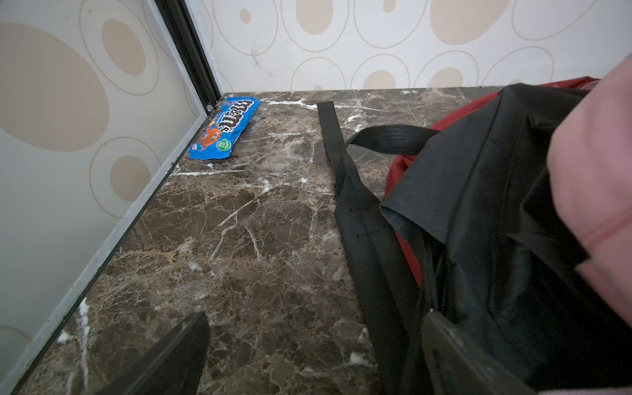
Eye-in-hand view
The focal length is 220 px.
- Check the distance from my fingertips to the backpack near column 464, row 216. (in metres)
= 0.109
